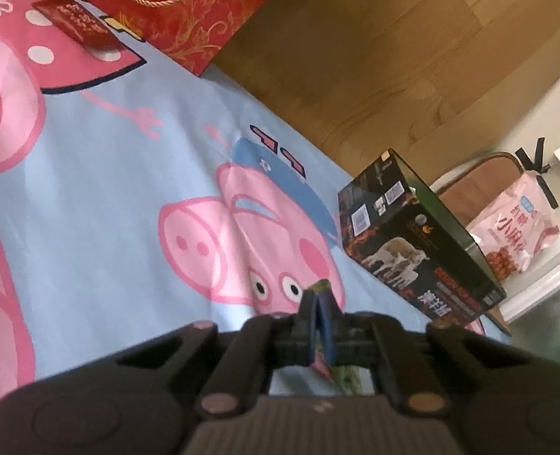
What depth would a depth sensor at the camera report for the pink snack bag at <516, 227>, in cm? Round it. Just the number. 50
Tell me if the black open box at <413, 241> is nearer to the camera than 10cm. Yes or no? no
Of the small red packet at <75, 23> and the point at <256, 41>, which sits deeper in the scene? point at <256, 41>
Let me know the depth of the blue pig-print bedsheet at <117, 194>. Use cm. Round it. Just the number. 17
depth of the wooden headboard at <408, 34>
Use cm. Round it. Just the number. 39
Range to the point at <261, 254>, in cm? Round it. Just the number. 23
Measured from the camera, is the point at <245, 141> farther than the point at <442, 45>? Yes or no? no
